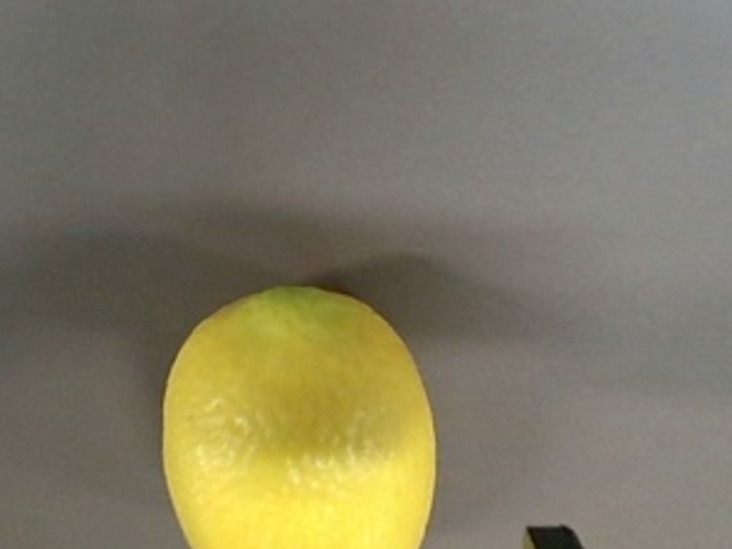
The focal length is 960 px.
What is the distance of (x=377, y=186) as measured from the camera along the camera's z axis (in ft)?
0.72

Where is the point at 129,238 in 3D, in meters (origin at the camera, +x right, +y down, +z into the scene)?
(-0.057, -0.009, 0.226)

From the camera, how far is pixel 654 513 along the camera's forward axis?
259mm

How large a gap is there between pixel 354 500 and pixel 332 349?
0.101 feet

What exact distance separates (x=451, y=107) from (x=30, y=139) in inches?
3.79

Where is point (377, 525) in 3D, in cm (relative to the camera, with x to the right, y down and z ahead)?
(0.2, 5.1, 20.3)

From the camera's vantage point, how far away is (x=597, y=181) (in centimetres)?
21.6

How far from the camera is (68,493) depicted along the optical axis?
0.26 meters

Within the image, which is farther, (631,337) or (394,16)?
(631,337)

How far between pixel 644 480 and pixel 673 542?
0.02 meters

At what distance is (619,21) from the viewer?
19.9 cm

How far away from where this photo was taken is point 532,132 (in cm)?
21.1

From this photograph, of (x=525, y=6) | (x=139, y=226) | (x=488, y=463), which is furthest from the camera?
(x=488, y=463)

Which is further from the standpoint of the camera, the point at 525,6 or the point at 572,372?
the point at 572,372

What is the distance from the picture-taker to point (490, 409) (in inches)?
9.67

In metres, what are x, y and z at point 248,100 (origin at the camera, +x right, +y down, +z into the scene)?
(-0.026, -0.039, 0.209)

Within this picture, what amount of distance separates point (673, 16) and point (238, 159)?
9.8 centimetres

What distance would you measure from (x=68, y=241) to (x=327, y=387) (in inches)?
3.01

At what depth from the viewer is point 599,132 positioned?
0.691ft

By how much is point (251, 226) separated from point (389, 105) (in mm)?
44

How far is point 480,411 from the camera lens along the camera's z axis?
24.6 centimetres

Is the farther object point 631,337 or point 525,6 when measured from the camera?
point 631,337

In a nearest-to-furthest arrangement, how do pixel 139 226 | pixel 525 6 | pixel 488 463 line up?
pixel 525 6 < pixel 139 226 < pixel 488 463
